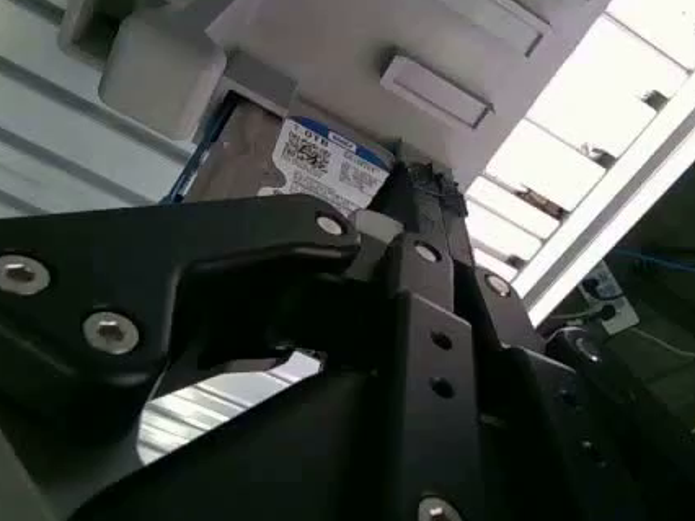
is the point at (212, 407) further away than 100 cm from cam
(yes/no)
no
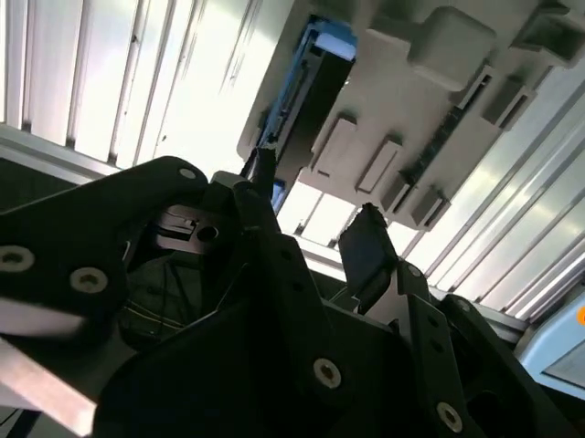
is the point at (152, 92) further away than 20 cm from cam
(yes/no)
yes
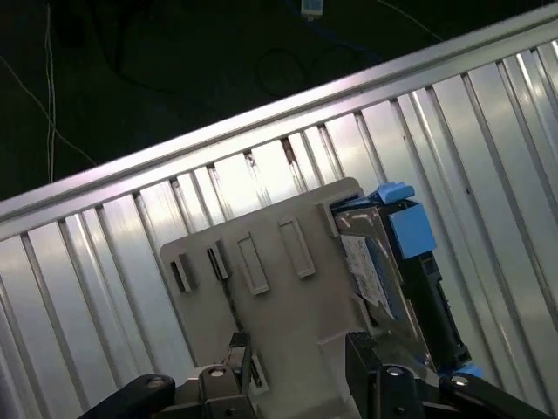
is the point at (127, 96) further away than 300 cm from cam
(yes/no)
no
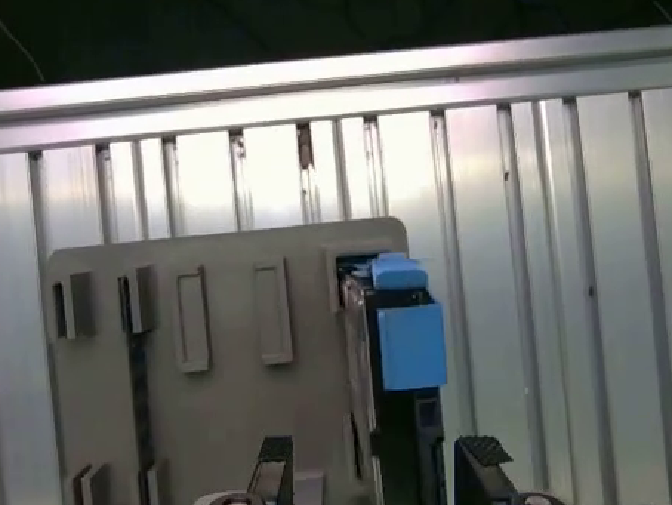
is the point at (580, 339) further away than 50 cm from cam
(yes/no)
no
